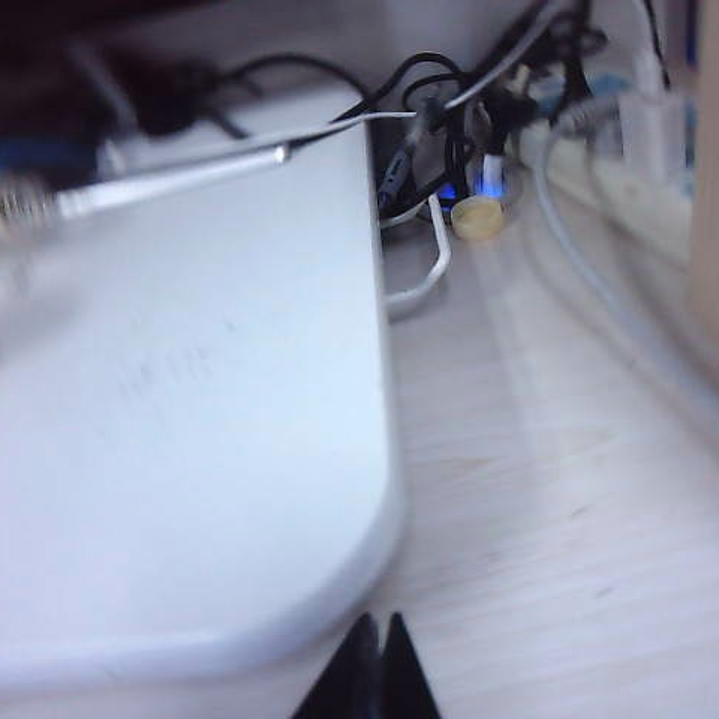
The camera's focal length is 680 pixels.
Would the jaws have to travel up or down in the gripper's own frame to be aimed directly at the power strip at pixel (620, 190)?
down

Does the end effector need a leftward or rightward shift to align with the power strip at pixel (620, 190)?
right

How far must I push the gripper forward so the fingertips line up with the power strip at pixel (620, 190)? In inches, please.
12.2 inches

